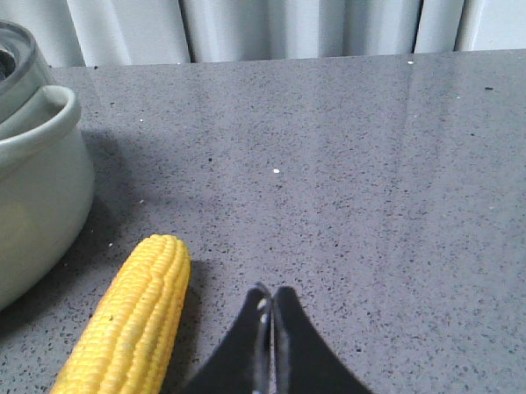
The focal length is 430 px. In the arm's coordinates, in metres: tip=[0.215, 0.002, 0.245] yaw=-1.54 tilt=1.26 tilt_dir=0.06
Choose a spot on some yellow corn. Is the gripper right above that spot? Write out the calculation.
Yellow corn: at (110, 381)
Where the gripper would land: below the image
Gap right in the image ~ -0.081 m
Gap up in the image ~ 0.032 m
Image right, in the arm's axes = (cos(yaw), sin(yaw)) = (cos(-1.54), sin(-1.54)) = (0.031, -1.000)
Image up, in the arm's axes = (-sin(yaw), cos(yaw)) = (1.000, 0.031)
Move = gap right * image right + gap up * image up = -0.081 * (0.031, -1.000) + 0.032 * (1.000, 0.031) = (0.029, 0.082) m
Target = tip + move = (0.215, 0.002) + (0.029, 0.082) = (0.244, 0.084) m
Length of the move = sqrt(0.029**2 + 0.082**2) = 0.087 m
Lined up (within 0.02 m)? 0.087 >= 0.02, so no
